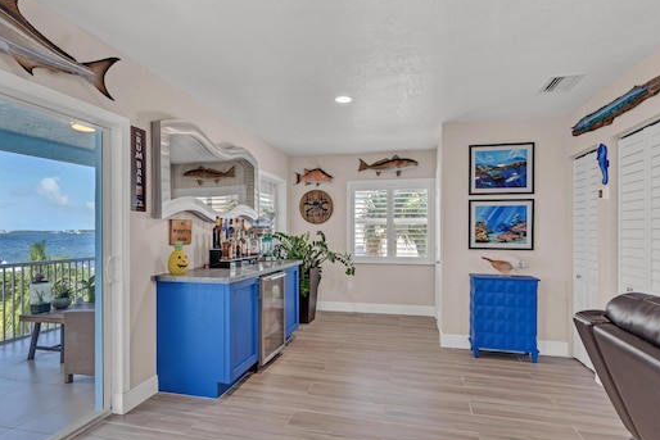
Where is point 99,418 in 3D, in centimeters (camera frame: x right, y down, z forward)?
(-156, 134, 246)

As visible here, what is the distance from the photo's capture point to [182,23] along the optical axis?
2.24m

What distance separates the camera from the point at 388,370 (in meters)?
3.43

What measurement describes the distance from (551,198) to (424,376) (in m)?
2.31

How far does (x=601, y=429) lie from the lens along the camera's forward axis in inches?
95.5

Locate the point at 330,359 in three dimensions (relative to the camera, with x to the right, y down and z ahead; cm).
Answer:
(0, 140, 370)

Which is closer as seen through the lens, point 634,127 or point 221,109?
point 634,127

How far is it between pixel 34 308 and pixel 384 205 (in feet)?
15.1

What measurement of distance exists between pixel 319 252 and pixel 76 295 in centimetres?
359

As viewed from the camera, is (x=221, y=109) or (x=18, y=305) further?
(x=221, y=109)

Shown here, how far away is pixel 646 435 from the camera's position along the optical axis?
1.14m

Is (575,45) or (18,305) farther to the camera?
(575,45)

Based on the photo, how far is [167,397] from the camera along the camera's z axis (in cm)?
285

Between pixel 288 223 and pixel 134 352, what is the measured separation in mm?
3622

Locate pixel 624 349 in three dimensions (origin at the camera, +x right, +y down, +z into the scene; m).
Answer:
(0.84, 0.37, 1.08)

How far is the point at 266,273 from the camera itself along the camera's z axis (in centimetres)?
358

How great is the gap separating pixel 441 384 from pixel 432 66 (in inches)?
99.6

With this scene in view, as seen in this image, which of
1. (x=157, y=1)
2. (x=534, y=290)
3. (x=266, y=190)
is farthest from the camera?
(x=266, y=190)

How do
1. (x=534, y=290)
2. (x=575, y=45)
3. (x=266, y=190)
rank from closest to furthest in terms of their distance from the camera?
(x=575, y=45) → (x=534, y=290) → (x=266, y=190)

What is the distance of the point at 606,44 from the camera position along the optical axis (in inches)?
98.6

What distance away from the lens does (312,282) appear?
5251mm

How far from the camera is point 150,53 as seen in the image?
8.54 ft

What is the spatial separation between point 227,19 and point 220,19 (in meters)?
0.04
